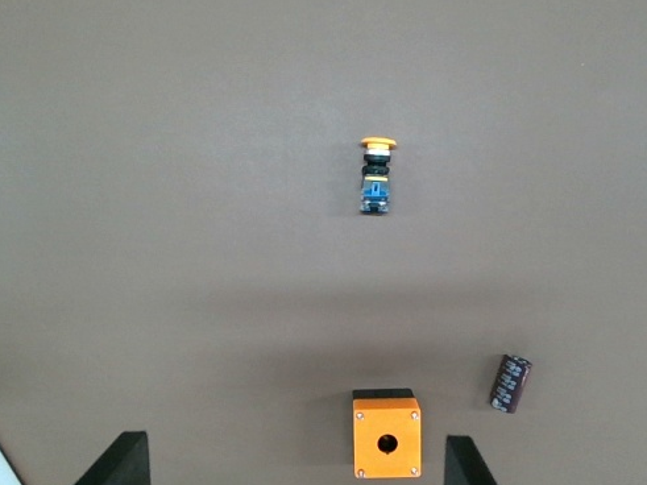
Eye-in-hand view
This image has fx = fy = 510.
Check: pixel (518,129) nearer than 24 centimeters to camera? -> no
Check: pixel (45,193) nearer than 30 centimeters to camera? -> no
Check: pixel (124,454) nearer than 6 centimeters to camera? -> no
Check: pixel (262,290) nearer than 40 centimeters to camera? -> no
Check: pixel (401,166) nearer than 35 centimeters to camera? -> no
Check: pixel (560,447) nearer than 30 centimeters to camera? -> no
